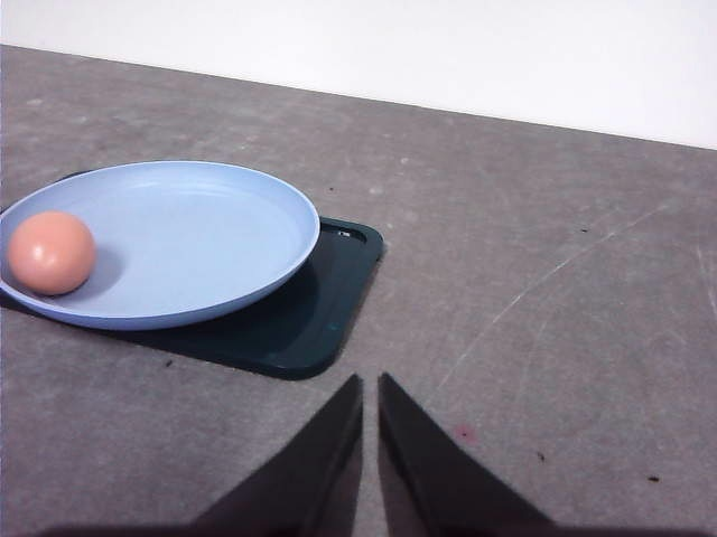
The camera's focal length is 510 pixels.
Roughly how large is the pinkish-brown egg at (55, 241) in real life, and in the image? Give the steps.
Actual size ≈ 5.0 cm
Endpoints: (38, 292), (65, 212)
Size in the image = √((65 - 38)² + (292 - 212)²) = 84 px
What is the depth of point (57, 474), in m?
0.214
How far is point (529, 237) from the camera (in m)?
0.422
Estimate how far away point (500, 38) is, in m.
0.636
